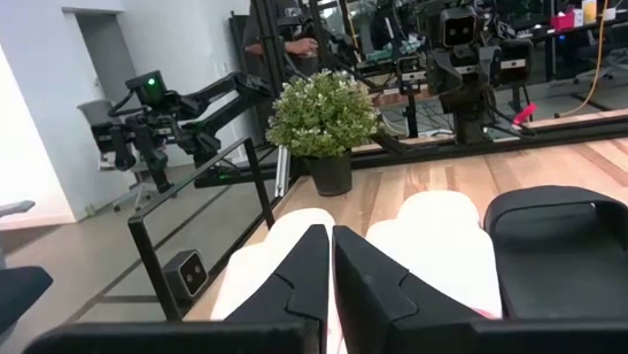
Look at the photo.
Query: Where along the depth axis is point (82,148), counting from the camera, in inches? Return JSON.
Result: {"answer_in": 142.0}
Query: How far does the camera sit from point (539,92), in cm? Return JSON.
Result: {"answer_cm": 430.9}
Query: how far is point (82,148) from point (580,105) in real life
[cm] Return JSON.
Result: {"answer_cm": 482.2}
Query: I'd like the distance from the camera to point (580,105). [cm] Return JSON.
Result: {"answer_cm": 355.5}
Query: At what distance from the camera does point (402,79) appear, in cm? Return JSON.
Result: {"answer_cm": 60.4}
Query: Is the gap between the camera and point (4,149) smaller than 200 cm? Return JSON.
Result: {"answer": false}
